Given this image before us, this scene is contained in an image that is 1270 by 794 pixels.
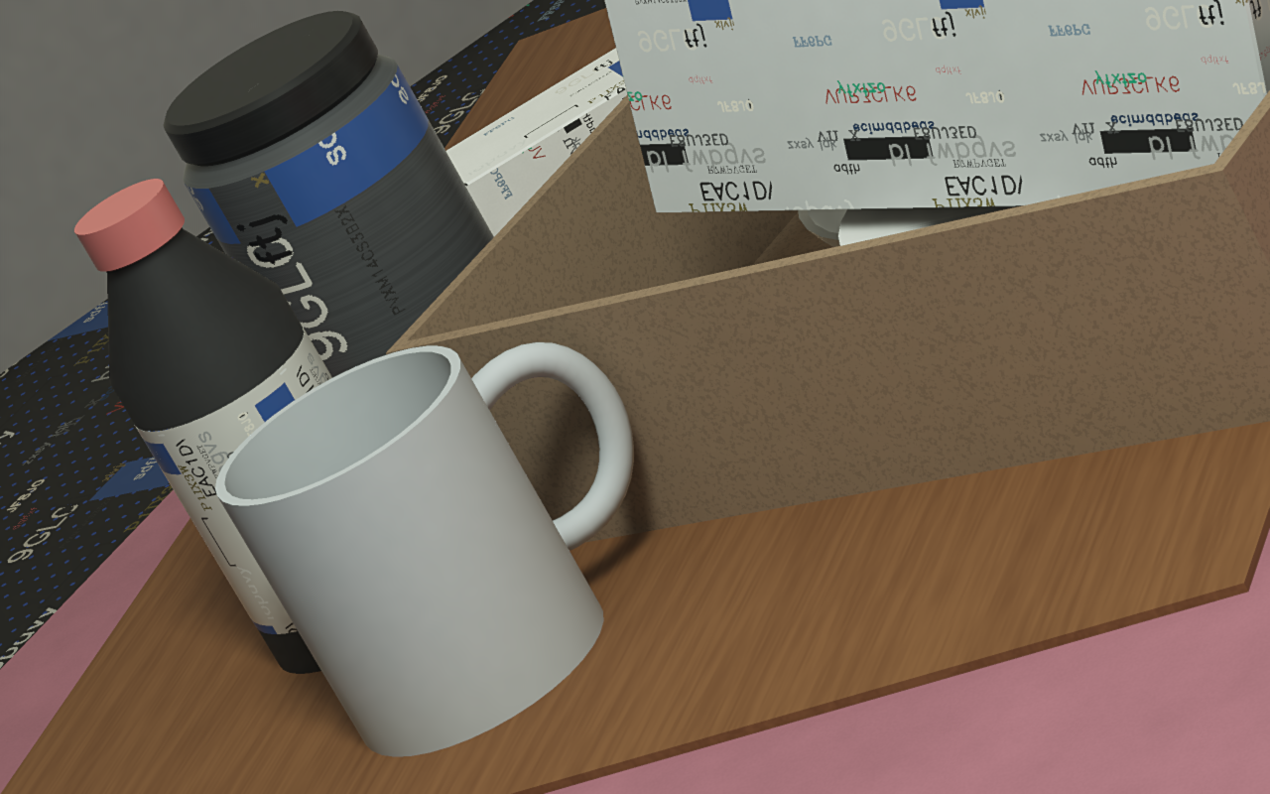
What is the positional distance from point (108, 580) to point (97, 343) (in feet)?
9.46

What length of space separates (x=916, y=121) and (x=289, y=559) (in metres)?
0.22

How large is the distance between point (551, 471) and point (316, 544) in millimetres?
116

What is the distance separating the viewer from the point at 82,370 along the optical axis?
443.8 centimetres

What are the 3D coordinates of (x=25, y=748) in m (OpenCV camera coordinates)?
(-0.193, 0.111, 1.525)

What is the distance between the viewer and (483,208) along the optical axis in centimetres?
168.2

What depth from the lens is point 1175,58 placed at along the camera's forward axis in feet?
4.33

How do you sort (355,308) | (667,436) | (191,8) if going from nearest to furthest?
(667,436)
(355,308)
(191,8)

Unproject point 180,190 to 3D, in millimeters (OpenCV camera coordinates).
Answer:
(-436, -198, 4621)

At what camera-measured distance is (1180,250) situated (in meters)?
1.27

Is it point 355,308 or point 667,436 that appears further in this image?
point 355,308

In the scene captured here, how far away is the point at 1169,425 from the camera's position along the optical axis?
1.30 meters

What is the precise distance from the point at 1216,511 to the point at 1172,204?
0.08 m

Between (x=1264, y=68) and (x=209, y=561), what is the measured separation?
439 mm

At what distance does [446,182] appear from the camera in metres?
1.51

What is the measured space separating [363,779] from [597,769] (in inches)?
3.80

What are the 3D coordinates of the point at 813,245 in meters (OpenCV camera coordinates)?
(0.058, -0.049, 1.558)

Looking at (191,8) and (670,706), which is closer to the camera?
(670,706)

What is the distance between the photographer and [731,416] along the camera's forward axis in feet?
4.54

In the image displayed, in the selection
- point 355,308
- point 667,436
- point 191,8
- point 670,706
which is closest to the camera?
point 670,706

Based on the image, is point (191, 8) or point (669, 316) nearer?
point (669, 316)

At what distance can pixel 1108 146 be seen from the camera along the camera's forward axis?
134.3 centimetres

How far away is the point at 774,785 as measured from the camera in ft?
4.09
